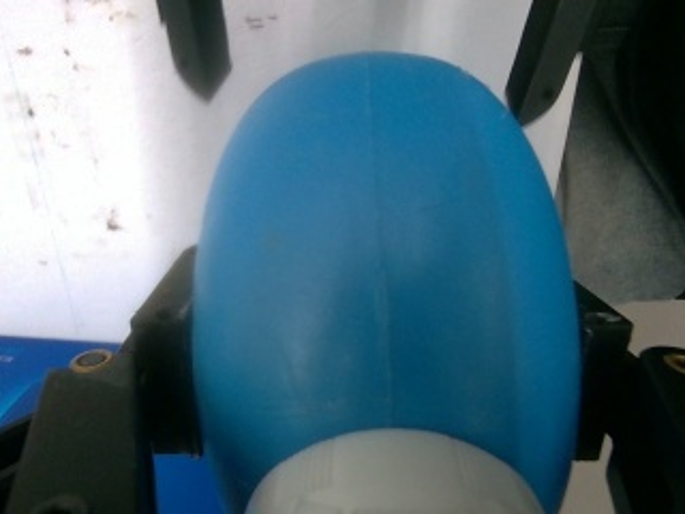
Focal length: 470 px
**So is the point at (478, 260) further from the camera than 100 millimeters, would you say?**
No.

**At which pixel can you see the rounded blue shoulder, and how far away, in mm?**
(384, 266), 67 millimeters

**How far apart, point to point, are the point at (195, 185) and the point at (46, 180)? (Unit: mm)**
92 millimeters.

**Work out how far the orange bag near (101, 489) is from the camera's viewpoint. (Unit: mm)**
Can't see any orange bag.

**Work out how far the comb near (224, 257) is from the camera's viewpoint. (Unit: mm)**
Not in frame.

